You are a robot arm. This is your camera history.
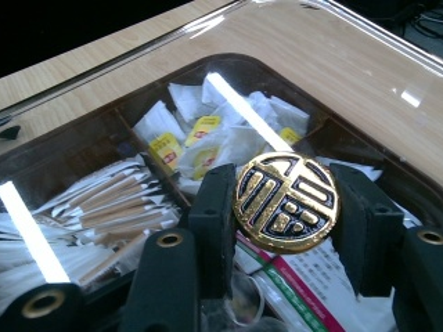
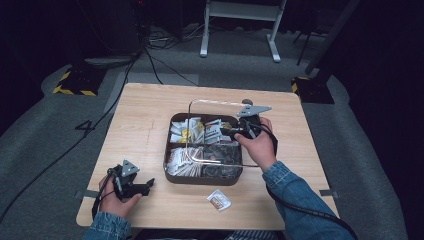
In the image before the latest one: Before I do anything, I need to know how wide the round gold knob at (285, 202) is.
31 mm
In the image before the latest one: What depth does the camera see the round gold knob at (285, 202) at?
90 mm
